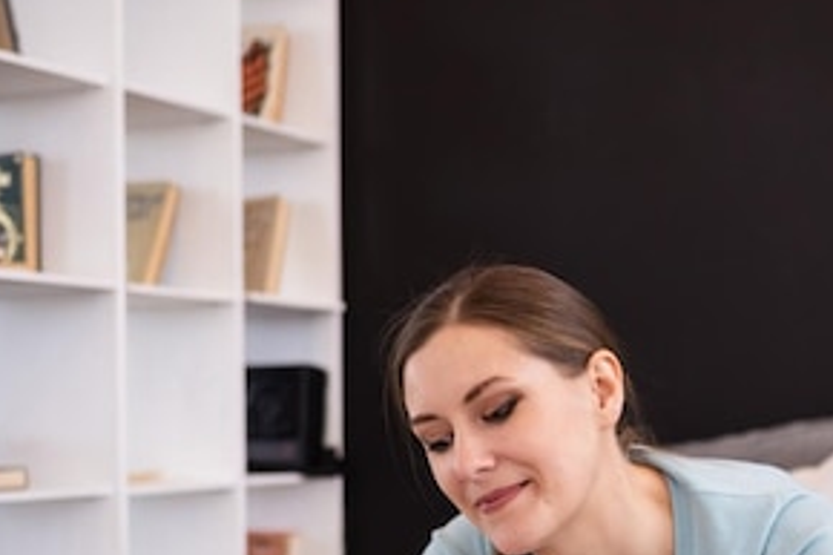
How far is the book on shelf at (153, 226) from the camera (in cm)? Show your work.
Endpoints: (151, 181), (151, 285)
Actual size ~ 21.9 cm
Size in the image = 285 - 181 = 104 px
Focal length ~ 1730 px
Distance = focal length * actual size / size in the image = 1730 * 21.9 / 104 = 364.3 cm
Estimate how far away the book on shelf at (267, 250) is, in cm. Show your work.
Endpoints: (267, 195), (267, 294)
Actual size ~ 22.6 cm
Size in the image = 294 - 195 = 99 px
Distance = focal length * actual size / size in the image = 1730 * 22.6 / 99 = 394.9 cm
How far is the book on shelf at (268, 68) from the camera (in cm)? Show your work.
Endpoints: (269, 26), (260, 119)
Actual size ~ 21.5 cm
Size in the image = sqrt((269 - 260)**2 + (119 - 26)**2) = 93 px
Distance = focal length * actual size / size in the image = 1730 * 21.5 / 93 = 399.9 cm
